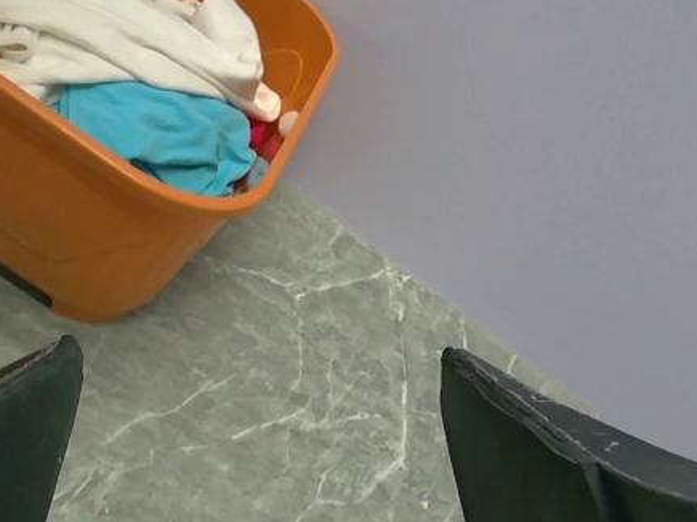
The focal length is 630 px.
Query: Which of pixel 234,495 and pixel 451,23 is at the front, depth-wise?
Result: Pixel 234,495.
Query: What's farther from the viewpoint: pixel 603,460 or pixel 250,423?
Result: Pixel 250,423.
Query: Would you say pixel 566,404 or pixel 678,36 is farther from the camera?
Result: Pixel 566,404.
